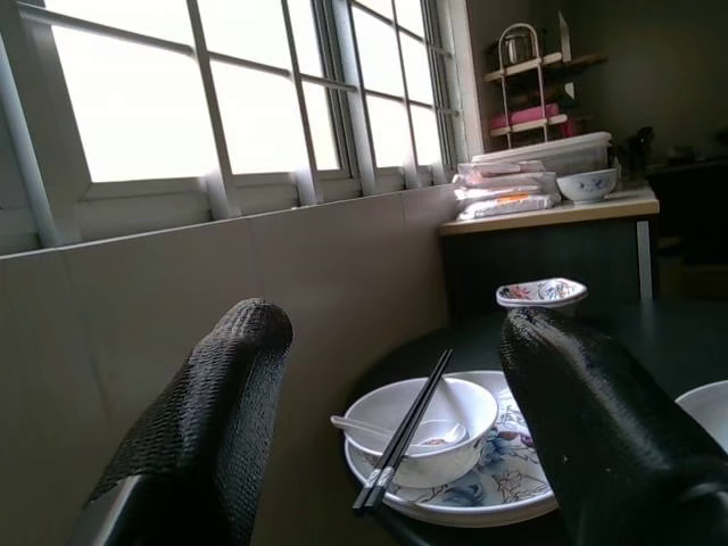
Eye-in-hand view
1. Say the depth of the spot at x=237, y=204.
I'd say 54.7cm.
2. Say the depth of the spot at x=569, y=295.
I'd say 72.3cm.
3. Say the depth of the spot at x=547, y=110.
I'd say 119.6cm.
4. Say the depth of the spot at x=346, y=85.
I'd say 83.0cm.
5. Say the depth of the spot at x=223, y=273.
I'd say 45.1cm.
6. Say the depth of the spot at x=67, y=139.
I'd say 40.6cm.
